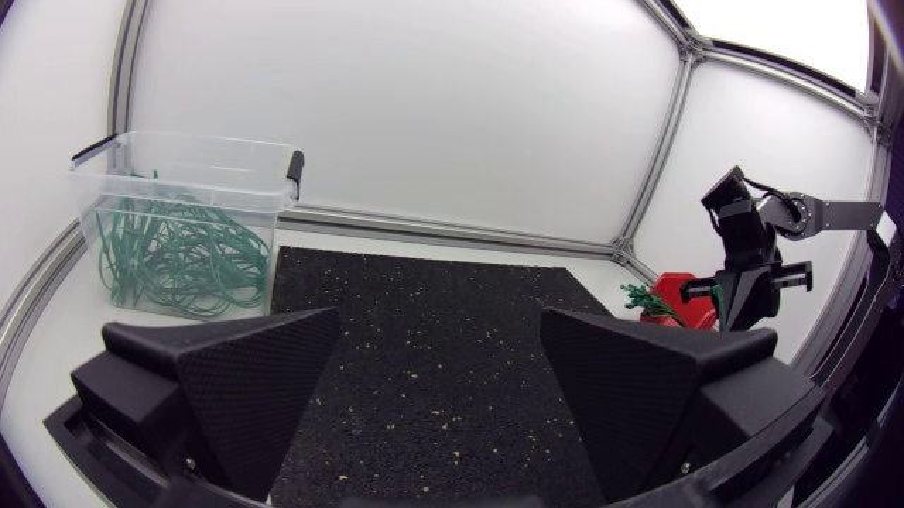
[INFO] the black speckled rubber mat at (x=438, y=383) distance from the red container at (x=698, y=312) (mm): 686
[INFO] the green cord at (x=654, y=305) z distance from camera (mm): 475
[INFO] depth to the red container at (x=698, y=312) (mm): 574
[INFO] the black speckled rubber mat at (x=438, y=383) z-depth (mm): 317
